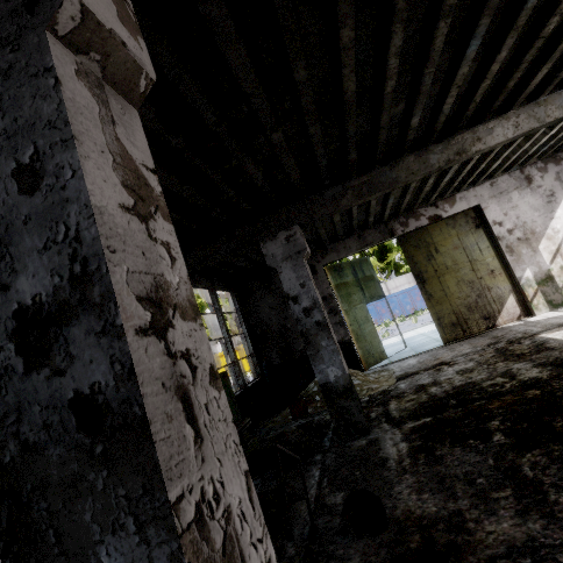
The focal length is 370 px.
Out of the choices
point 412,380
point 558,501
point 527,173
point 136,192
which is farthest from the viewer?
point 527,173

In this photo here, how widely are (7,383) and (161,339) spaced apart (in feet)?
1.48

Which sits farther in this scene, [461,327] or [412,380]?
[461,327]

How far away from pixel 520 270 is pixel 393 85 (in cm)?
981

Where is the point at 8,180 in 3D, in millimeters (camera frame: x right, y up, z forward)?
(-887, 329, 1163)

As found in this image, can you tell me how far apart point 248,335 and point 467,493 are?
971 centimetres

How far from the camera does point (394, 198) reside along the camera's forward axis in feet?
35.7

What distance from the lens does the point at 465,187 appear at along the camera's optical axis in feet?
40.6

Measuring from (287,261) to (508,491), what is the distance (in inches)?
181

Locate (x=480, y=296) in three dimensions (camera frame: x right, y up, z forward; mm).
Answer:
(6500, -428, 12423)

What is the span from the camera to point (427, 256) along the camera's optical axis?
12823mm

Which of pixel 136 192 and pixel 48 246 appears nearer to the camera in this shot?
pixel 48 246

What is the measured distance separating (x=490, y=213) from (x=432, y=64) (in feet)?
30.4

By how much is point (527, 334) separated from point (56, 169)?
444 inches

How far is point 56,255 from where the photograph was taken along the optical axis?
1105mm

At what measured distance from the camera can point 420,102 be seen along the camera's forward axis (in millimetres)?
5290

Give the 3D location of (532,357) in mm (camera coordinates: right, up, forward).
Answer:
(4984, -1486, 7698)

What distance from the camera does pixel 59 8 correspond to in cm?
118

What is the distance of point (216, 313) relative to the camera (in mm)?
11356

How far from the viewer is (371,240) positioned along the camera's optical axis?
12.9m

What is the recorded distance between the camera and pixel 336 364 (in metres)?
6.80

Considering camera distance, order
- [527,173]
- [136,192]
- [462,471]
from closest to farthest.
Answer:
[136,192] → [462,471] → [527,173]
